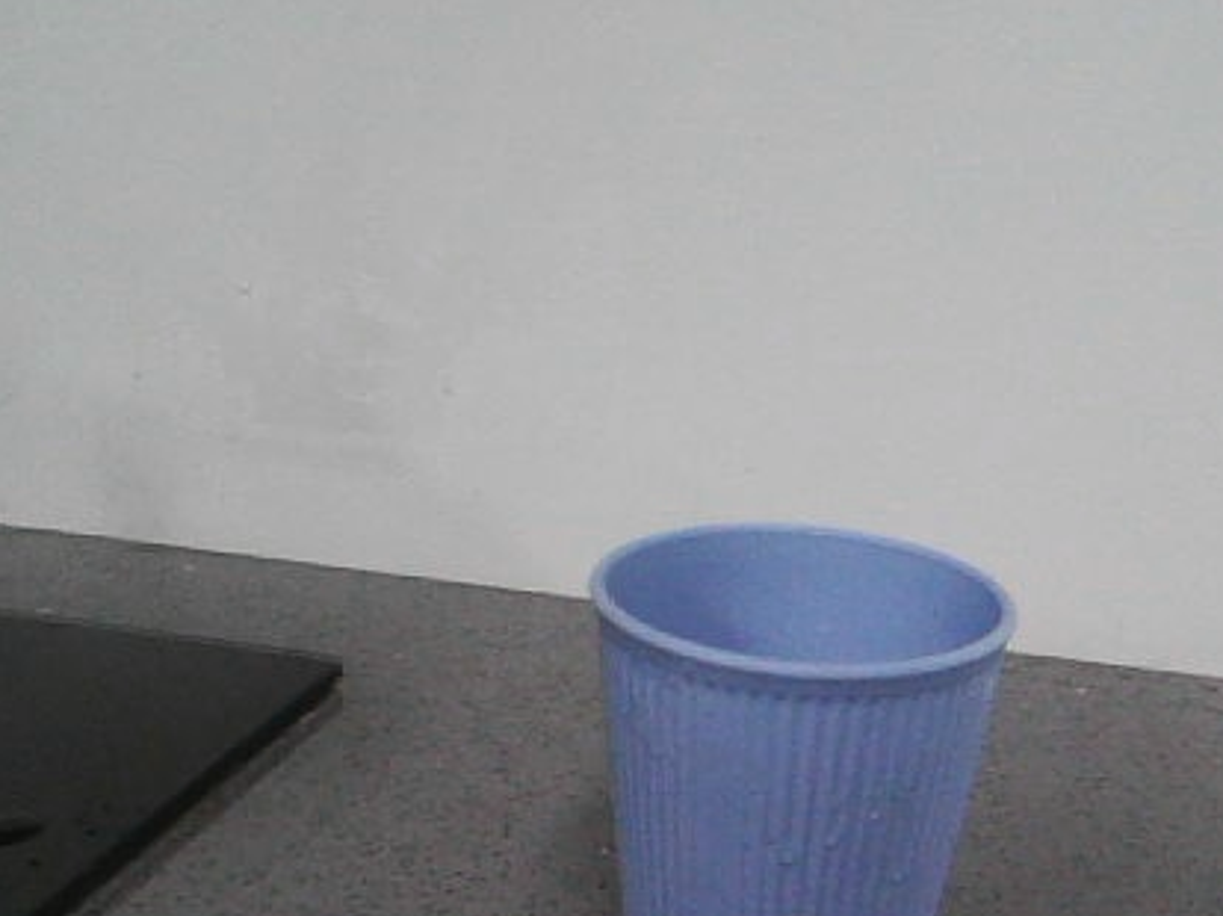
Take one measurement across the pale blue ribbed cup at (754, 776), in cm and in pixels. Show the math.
Physical size: about 6.8 cm
Edges: (612, 767), (971, 791)
Apparent size = sqrt((971 - 612)^2 + (791 - 767)^2) = 360 px
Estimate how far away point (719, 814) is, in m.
0.257
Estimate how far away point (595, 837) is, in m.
0.401
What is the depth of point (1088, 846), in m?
0.416
